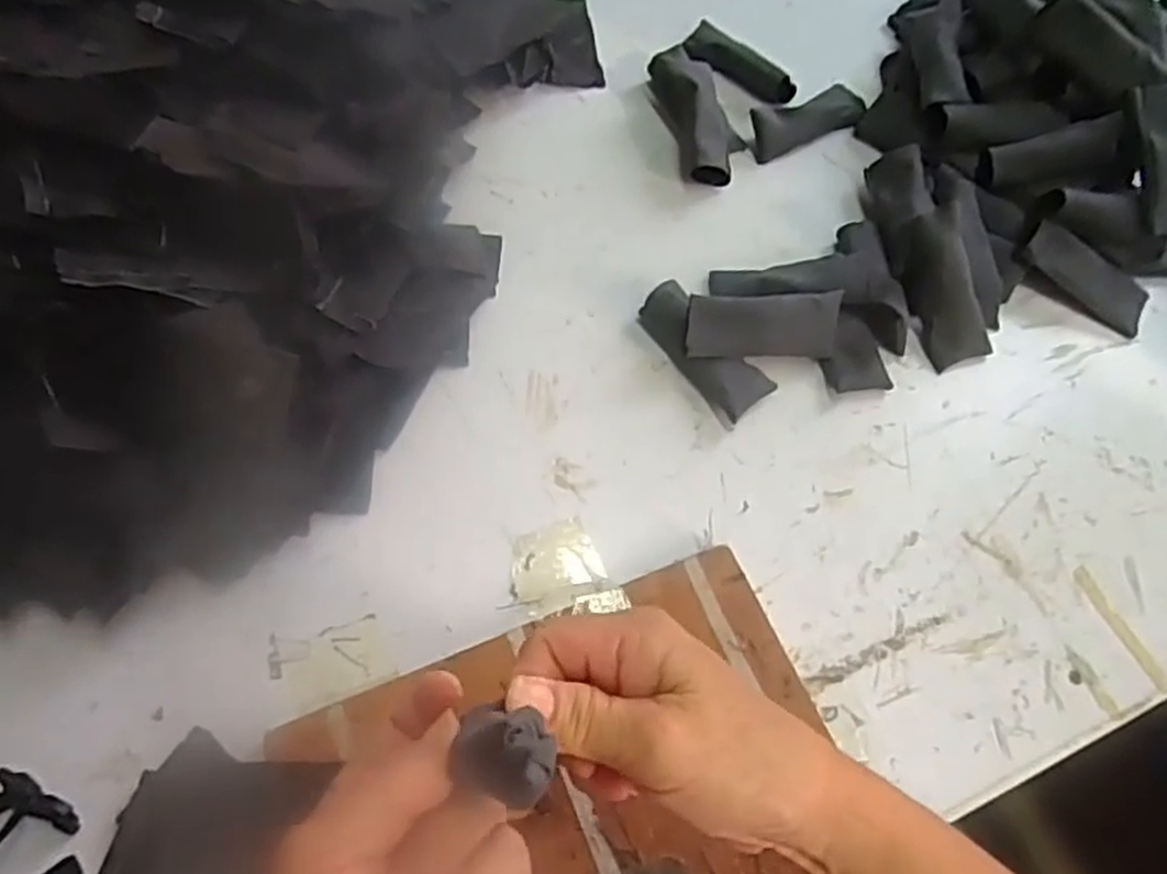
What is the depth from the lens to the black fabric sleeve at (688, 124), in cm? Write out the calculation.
Opposite edges: (670, 48), (720, 187)
True span across the view ≈ 11.6 cm
Span in pixels = √((720 - 670)² + (187 - 48)²) = 148 px
Focal length ≈ 810 px
Distance = focal length · true span / span in pixels = 810 · 11.6 / 148 = 63.5 cm
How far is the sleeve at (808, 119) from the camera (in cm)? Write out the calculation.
Opposite edges: (754, 143), (865, 106)
True span across the view ≈ 9.3 cm
Span in pixels = √((865 - 754)² + (143 - 106)²) = 117 px
Distance = focal length · true span / span in pixels = 810 · 9.3 / 117 = 64.4 cm
